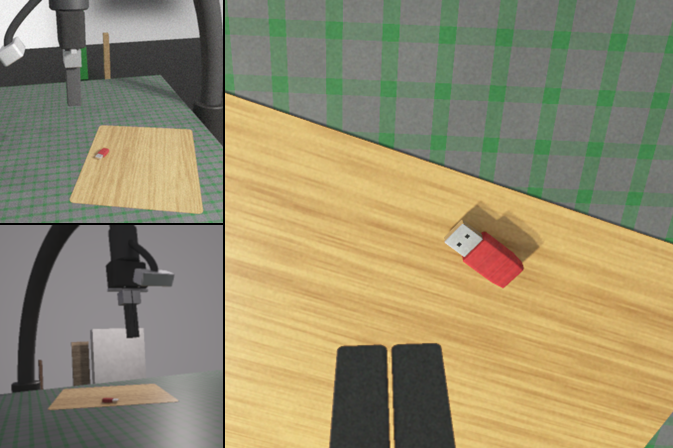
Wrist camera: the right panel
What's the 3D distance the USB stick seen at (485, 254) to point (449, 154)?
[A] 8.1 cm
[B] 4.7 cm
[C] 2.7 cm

[B]

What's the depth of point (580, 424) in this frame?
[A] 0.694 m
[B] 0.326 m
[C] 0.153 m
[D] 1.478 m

[B]

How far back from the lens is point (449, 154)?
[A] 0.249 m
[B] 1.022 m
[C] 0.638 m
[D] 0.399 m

[A]

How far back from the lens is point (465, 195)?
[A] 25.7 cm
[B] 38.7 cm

[A]

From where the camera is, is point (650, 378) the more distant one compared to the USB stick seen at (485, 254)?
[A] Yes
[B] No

[A]

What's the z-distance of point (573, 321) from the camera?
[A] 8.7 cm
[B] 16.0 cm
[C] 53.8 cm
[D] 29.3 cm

[D]

